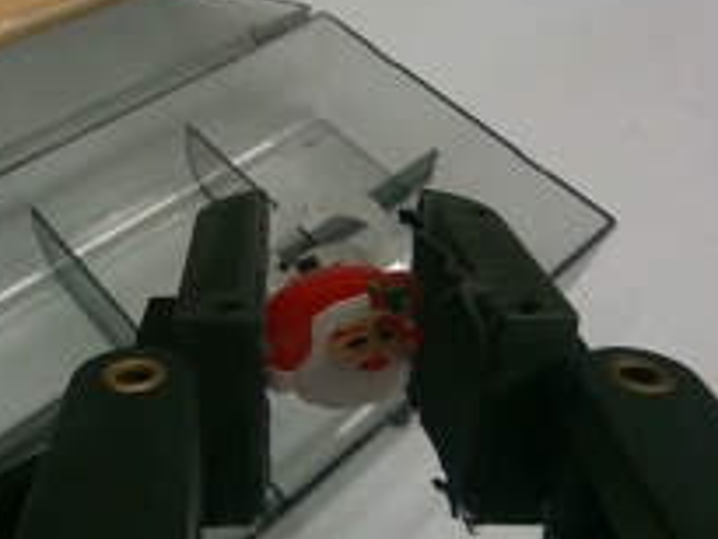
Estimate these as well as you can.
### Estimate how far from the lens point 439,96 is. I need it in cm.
approximately 24.6 centimeters

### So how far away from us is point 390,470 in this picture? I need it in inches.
approximately 8.6 inches

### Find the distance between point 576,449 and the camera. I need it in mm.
approximately 72 millimeters

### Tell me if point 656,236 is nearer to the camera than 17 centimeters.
nope

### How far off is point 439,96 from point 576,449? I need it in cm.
approximately 18.8 centimeters

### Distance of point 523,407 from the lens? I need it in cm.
approximately 8.0 centimeters

